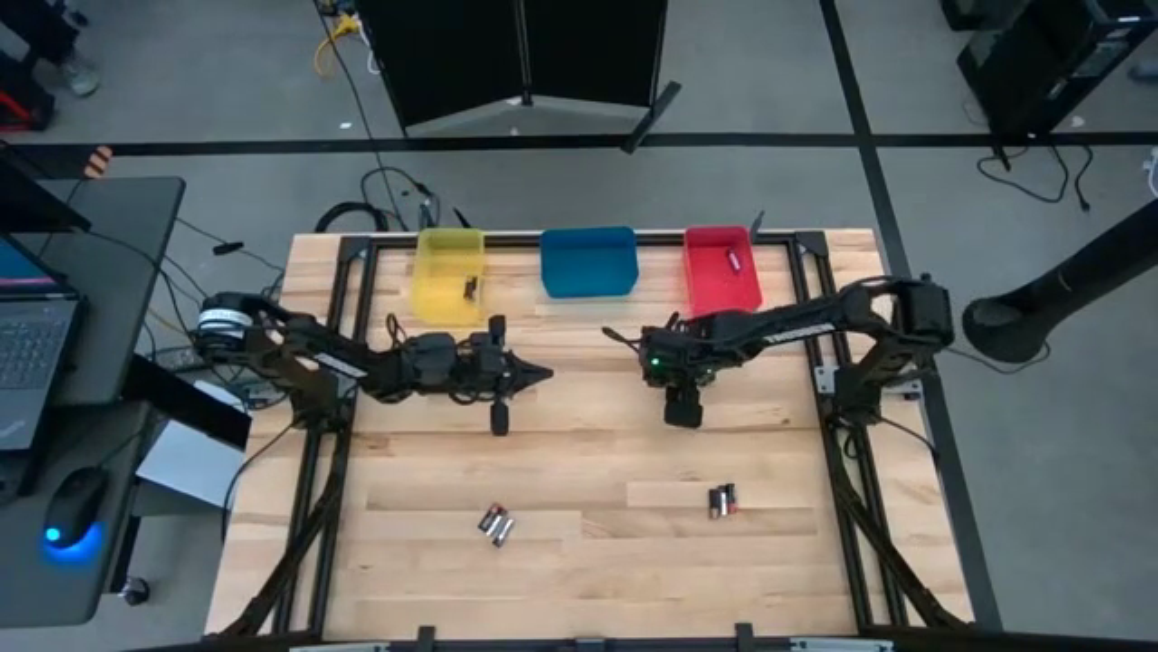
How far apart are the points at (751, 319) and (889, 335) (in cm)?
17.2
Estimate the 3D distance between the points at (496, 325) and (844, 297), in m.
0.506
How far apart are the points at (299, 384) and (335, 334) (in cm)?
13.4
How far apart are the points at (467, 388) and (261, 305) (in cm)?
30.7
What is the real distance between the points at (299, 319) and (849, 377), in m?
0.806
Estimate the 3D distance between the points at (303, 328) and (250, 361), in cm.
6.9
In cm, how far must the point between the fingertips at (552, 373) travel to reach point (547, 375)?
1.3
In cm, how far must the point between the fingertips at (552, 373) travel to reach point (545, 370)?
1.5
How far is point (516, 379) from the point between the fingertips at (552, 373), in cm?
6.6
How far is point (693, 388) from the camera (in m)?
0.982
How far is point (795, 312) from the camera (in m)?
0.750
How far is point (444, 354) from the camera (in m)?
0.815
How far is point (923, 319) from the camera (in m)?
0.679
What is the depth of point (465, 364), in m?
0.889
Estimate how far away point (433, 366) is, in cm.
80.4
